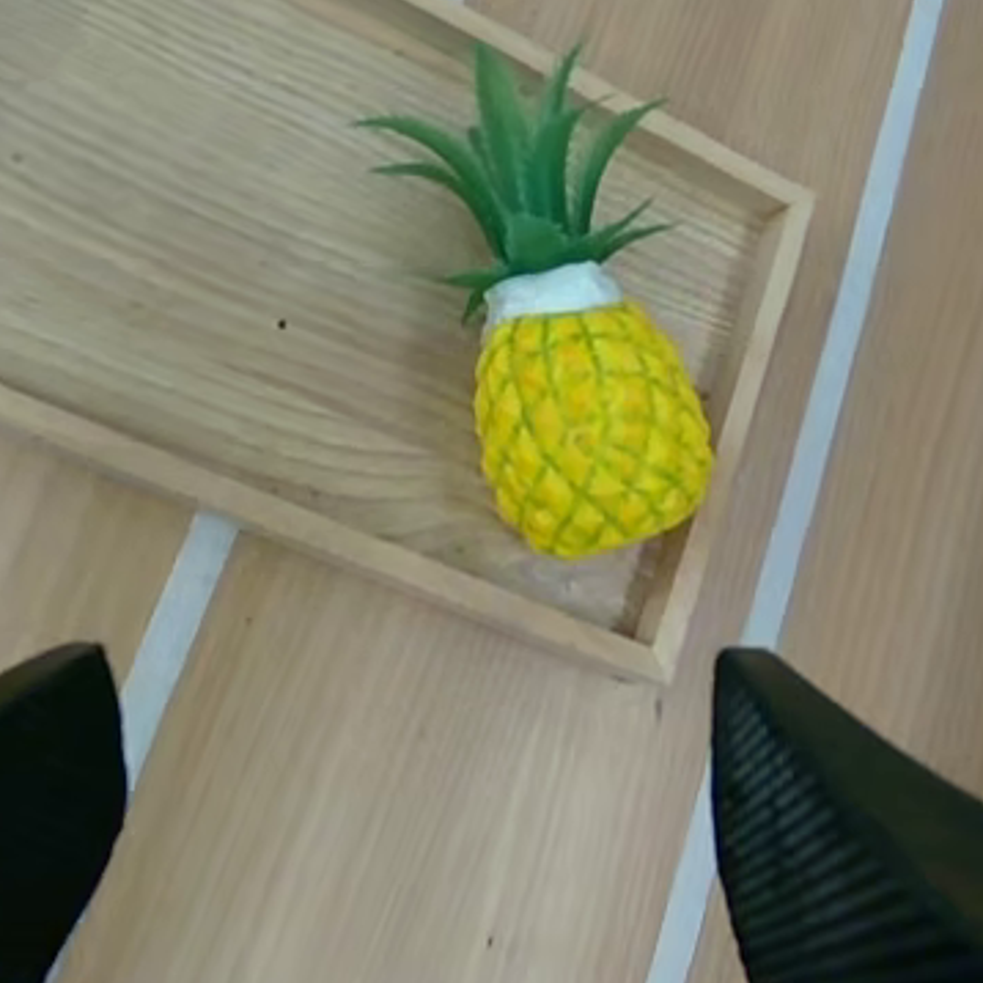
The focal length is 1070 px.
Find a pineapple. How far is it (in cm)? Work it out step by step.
Pixel: (588, 407)
Endpoints: (482, 44), (655, 530)
Size in pixels = √((655 - 482)² + (530 - 44)²) = 516 px
Physical size ≈ 12.6 cm
Depth = focal length × physical size / size in pixels = 1070 × 12.6 / 516 = 26.1 cm
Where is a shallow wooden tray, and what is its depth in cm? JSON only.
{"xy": [50, 182], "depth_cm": 27.7}
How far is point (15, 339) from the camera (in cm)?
26.8
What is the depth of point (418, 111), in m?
0.31
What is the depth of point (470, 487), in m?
0.30
